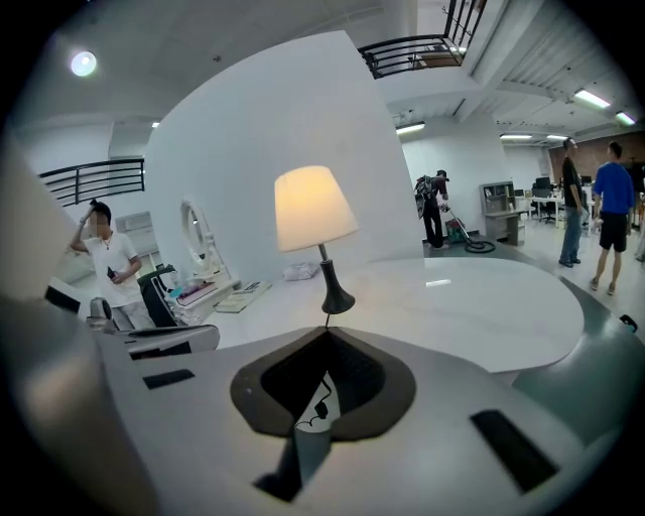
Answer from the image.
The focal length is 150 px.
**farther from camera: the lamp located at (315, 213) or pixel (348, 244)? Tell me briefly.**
Farther: pixel (348, 244)

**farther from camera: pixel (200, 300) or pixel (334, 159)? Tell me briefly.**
Farther: pixel (200, 300)

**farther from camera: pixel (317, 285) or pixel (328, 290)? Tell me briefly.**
Farther: pixel (317, 285)

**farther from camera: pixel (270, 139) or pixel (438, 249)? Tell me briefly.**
Farther: pixel (438, 249)

